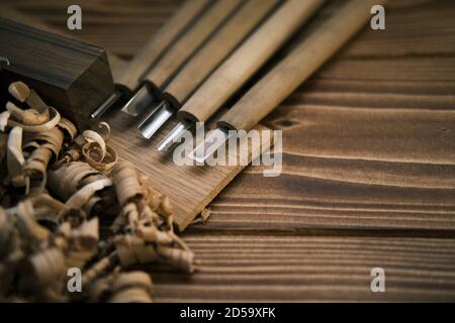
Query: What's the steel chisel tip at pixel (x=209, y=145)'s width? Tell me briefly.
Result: 0.9 cm wide.
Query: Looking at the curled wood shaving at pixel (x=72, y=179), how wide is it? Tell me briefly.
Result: Around 1.6 cm, I'd say.
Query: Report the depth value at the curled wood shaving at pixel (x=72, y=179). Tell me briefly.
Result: Approximately 50.7 cm.
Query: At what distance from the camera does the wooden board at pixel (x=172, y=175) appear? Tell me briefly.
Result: Approximately 52.9 cm.
